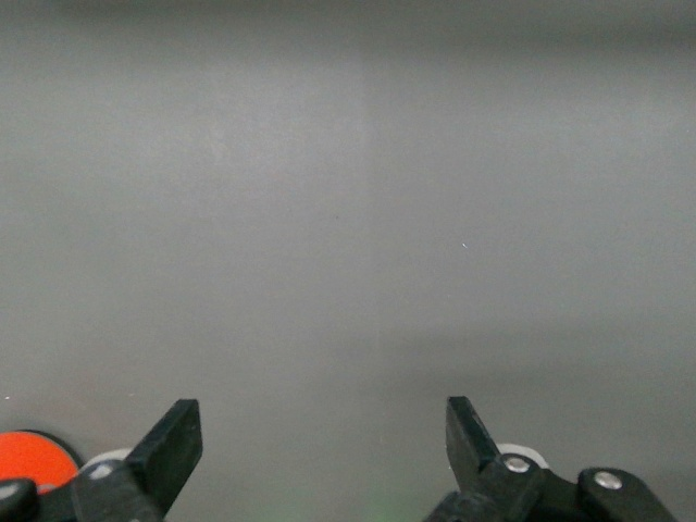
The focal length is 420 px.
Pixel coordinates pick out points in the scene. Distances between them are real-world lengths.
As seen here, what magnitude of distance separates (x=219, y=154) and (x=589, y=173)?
0.54 meters

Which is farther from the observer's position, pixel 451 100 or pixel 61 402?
pixel 61 402

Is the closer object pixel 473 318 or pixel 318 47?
pixel 318 47

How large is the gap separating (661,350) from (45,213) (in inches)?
37.04

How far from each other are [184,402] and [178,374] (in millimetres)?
529

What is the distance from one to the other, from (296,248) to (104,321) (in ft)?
1.00

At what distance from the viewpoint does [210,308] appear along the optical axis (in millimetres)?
621

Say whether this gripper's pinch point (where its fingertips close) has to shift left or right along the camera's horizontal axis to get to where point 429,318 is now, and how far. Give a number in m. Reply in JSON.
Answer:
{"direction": "right", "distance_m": 0.126}

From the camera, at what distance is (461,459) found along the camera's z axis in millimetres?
132

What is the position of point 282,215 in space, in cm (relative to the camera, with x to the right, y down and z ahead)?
(-9.9, -7.2, 60.7)

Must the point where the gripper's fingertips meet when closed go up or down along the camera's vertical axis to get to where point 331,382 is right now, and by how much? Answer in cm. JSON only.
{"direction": "down", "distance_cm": 11.4}

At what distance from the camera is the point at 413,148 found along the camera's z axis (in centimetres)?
59.9

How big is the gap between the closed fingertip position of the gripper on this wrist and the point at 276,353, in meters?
0.48

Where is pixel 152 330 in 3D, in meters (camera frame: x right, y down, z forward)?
(-0.295, 0.096, 0.623)

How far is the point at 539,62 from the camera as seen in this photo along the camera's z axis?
1.929 feet

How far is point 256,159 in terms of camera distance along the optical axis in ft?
1.96

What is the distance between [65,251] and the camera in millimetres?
607

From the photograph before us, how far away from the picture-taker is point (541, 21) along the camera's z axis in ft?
1.91

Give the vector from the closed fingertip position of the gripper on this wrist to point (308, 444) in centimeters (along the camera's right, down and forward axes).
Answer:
(-5.6, 21.3, 48.4)

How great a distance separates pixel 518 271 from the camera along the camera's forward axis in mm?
623

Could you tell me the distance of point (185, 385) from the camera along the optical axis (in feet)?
2.08

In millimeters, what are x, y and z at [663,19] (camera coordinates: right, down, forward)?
(435, -343, 584)

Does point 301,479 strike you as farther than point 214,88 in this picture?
Yes

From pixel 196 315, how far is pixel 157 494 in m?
0.53

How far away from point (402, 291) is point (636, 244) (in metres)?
0.36
